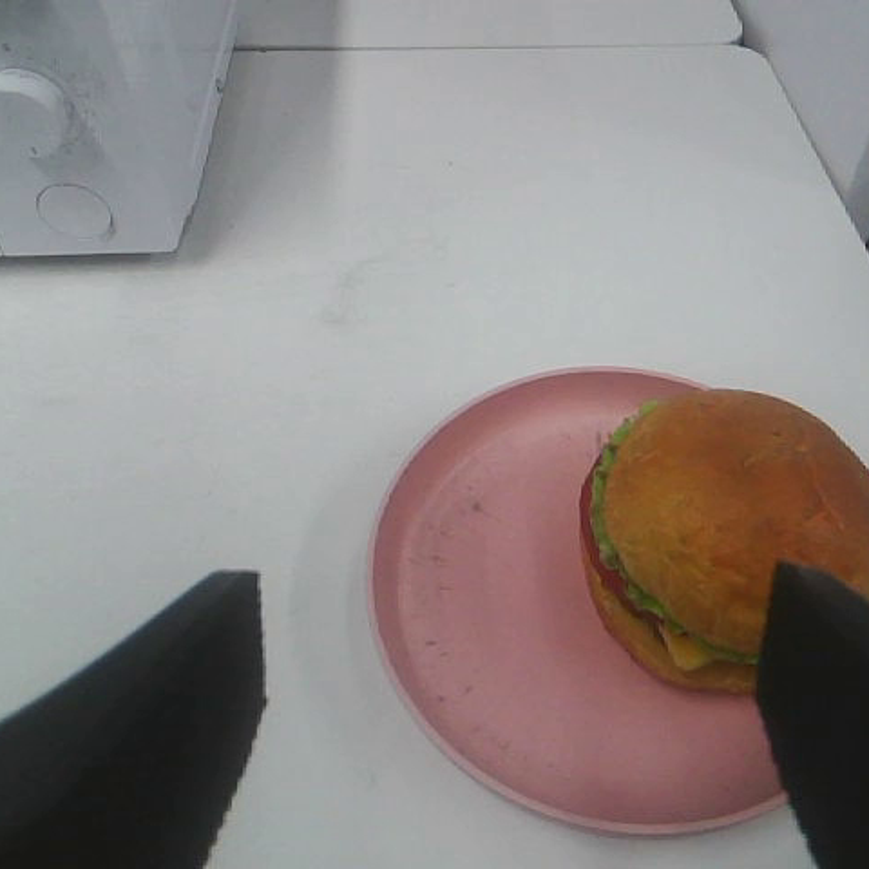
Q1. If I drag the knob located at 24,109 straight toward the burger, which way does it move in the image, right or left?
A1. right

Q2. Which of the round button located at 71,209 or the burger could a straight wire from the camera reach using the shorter length?
A2. the burger

Q3. If the camera moved only as far as the burger is away, would it still fall short of the round button located at 71,209?
A3. yes

Q4. Which side of the round button located at 71,209 would I tap, right or left as seen in the image, to move it farther from the burger?
A4. right

